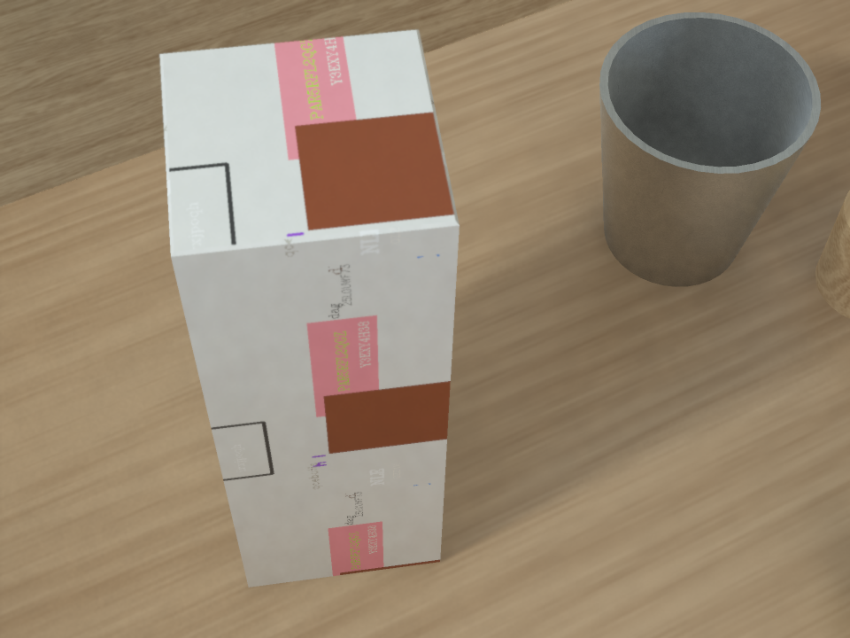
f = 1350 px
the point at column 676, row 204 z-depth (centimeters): 48.4
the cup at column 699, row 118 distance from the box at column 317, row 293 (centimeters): 26.2
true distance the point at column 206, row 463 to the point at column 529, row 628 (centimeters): 13.0
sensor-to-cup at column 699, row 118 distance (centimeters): 53.8
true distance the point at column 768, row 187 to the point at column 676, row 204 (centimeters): 3.3
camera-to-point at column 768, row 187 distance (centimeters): 48.2
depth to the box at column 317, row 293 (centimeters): 32.7
